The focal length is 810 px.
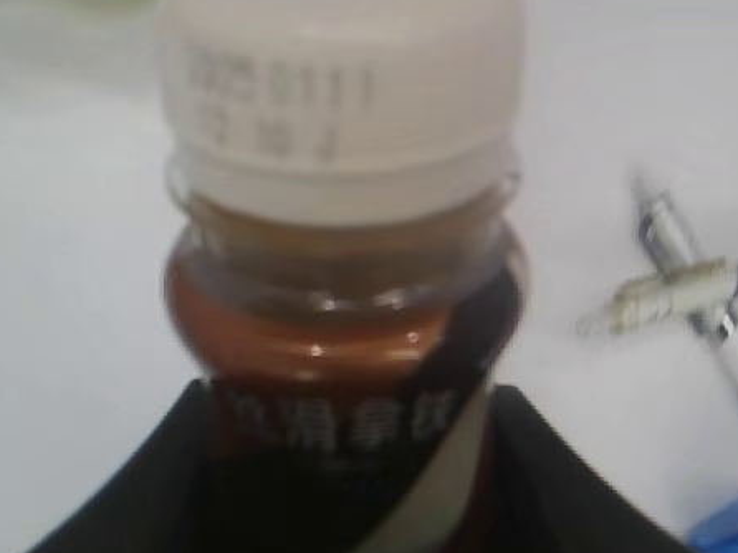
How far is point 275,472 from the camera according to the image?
78mm

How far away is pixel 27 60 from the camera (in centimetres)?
30.7

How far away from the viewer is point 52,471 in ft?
0.927

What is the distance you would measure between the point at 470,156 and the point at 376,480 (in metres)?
0.244

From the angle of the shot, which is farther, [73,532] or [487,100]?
[487,100]

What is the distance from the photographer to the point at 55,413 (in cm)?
28.6

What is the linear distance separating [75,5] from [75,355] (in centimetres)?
13.4

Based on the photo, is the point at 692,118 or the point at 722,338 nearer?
the point at 722,338

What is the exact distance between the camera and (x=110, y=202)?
0.299 m

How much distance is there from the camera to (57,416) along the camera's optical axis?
286mm

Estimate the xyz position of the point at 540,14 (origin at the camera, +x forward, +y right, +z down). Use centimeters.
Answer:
(31.5, 6.7, -10.2)

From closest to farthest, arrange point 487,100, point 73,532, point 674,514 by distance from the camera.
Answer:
point 73,532
point 674,514
point 487,100

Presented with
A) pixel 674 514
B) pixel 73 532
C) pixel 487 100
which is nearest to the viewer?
pixel 73 532

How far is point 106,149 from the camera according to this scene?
30.2 cm

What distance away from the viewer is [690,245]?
0.958ft

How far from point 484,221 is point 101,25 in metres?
0.166

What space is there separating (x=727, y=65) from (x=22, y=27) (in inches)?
10.67

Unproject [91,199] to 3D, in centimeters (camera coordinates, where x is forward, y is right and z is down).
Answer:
(29.9, -10.3, -2.9)

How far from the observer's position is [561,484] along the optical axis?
91 mm

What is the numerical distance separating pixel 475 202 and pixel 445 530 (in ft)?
0.757

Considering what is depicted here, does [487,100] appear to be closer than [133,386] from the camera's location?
No

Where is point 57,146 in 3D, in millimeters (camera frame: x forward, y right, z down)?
(302, -118, -49)
